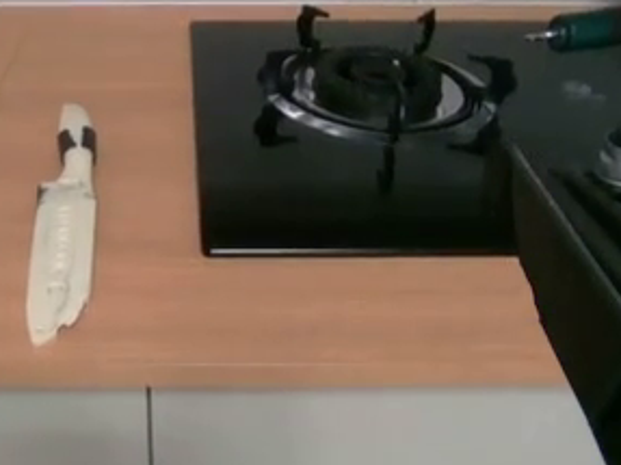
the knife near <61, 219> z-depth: 44cm.
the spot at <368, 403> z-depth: 47cm.
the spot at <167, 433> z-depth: 46cm.
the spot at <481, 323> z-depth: 45cm.
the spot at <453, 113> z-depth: 61cm.
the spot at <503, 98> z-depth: 65cm.
